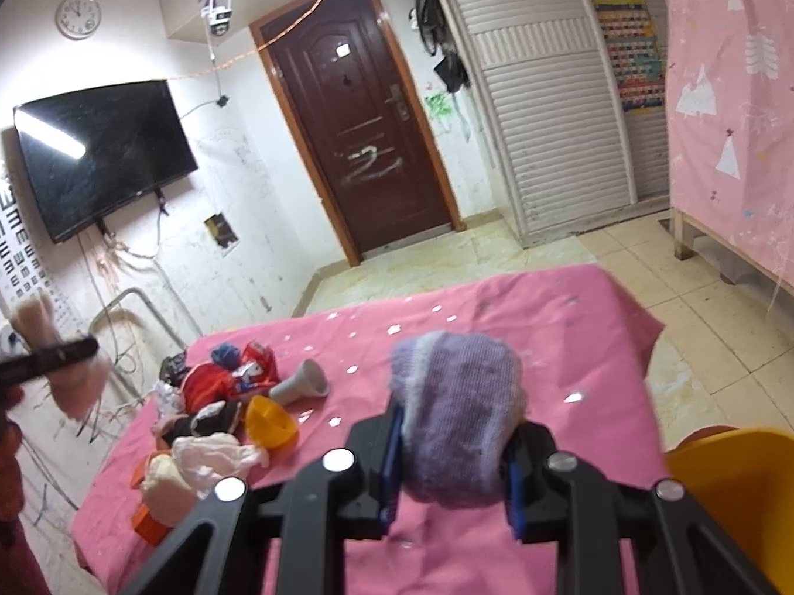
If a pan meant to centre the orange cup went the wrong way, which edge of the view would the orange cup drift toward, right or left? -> left
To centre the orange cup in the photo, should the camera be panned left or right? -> left
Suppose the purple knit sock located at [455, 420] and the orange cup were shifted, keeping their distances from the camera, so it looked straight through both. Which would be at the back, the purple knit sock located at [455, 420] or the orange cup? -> the orange cup
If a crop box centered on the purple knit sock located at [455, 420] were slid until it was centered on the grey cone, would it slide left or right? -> left
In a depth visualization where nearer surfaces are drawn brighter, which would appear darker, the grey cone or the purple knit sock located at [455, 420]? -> the grey cone
